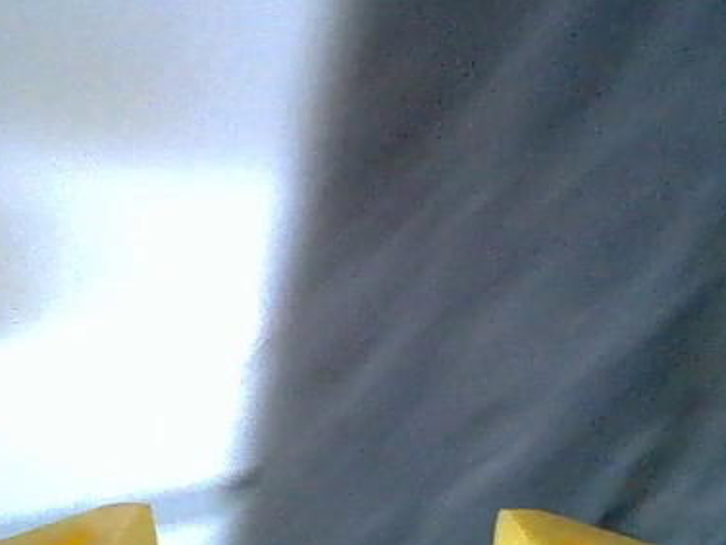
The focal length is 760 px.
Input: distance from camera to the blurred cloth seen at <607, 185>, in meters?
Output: 0.163
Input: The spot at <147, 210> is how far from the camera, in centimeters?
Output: 11.0
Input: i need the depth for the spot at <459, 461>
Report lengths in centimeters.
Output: 17.7
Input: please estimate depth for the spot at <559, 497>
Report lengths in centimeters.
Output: 20.8
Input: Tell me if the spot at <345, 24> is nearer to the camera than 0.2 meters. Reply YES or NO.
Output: YES.
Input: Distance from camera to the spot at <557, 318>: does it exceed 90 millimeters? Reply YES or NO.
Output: YES.
